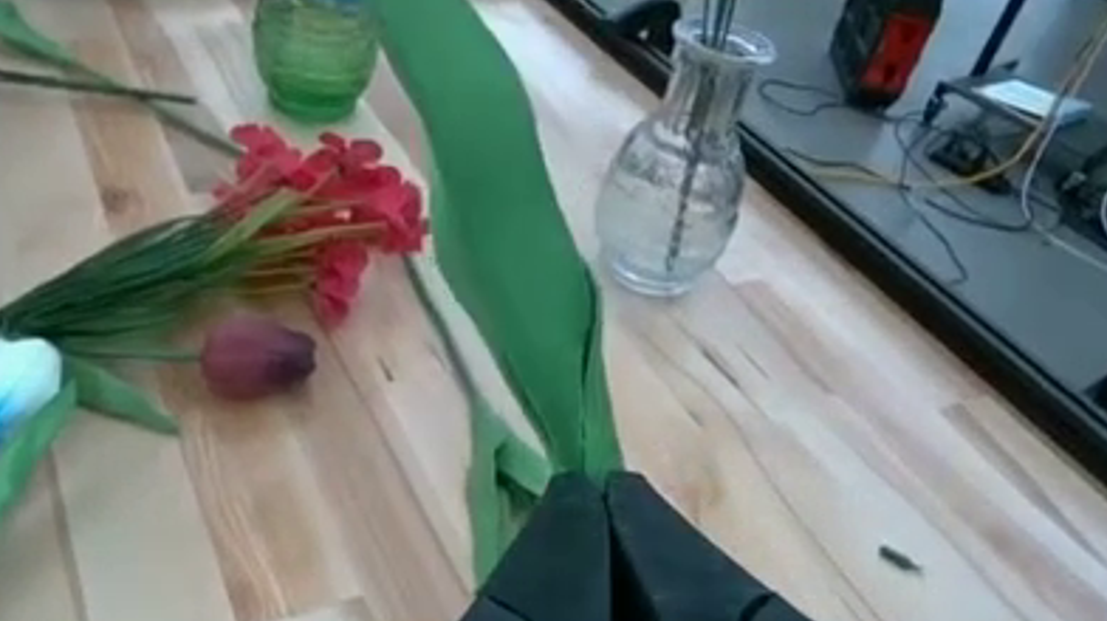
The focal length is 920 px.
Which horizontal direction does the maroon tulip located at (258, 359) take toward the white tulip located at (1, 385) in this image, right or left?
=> left
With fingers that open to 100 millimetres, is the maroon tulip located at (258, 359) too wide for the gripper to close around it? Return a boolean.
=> false
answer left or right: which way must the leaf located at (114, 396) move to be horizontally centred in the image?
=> right
